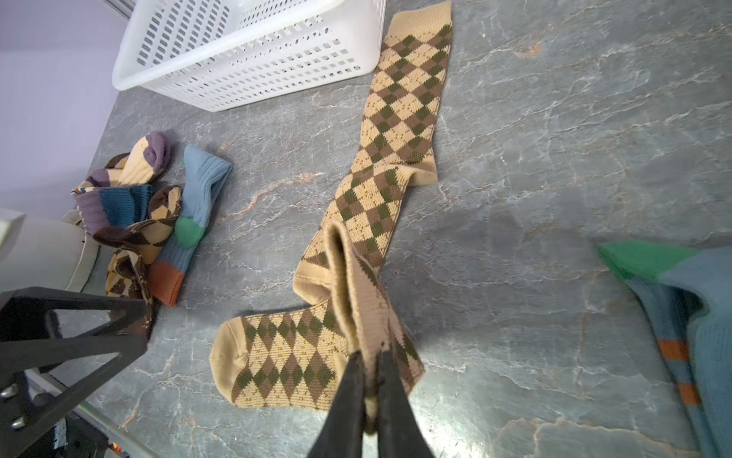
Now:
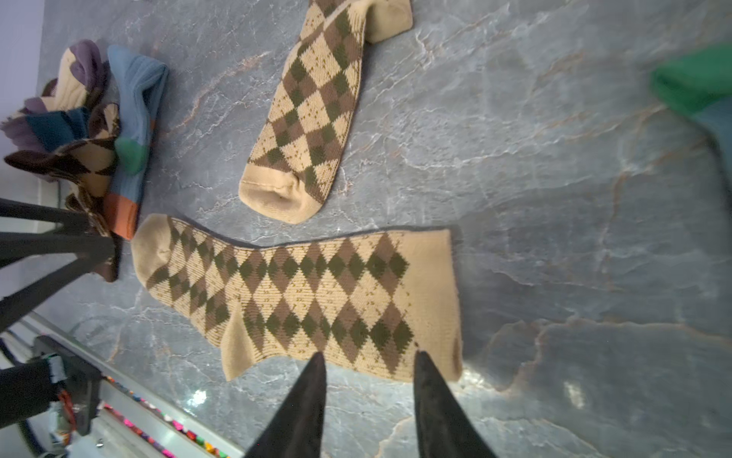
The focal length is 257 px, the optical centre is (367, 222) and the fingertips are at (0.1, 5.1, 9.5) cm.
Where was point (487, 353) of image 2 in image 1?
[496, 445]
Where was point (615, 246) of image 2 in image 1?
[586, 365]
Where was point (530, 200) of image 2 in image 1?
[525, 321]
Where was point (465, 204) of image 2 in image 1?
[476, 317]
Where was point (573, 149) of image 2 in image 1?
[552, 288]
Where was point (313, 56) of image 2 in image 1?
[364, 190]
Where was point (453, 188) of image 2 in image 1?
[467, 303]
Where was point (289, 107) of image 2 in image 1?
[339, 220]
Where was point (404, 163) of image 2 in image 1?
[429, 277]
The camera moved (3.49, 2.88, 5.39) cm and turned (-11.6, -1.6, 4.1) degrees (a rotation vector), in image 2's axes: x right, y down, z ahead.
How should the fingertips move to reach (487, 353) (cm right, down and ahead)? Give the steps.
In image 1: (496, 445)
Lens distortion: small, but non-square pixels can throw off triangulation
Depth by eye ≈ 13.2 cm
Right of the camera ≈ 6.1 cm
Down from the camera ≈ 6.3 cm
From the fingertips = (right, down, depth) - fingertips = (6.1, 6.3, 13.2) - (0.1, 5.1, 9.5) = (6.0, 1.2, 3.7) cm
If I closed now, would that point be between the fingertips? no
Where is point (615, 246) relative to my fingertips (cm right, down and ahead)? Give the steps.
In image 1: (586, 365)
Lens distortion: small, but non-square pixels can throw off triangulation
Depth by eye ≈ 11.2 cm
Right of the camera = (x - centre x) · depth / focal length = (615 - 367) · 11.2 / 257 = 10.8 cm
Down from the camera = (y - centre y) · depth / focal length = (246 - 222) · 11.2 / 257 = 1.0 cm
From the fingertips = (right, down, depth) - fingertips = (10.8, 1.0, 11.2) - (0.1, 5.1, 9.5) = (10.7, -4.1, 1.7) cm
If I closed now, would that point be between the fingertips? no
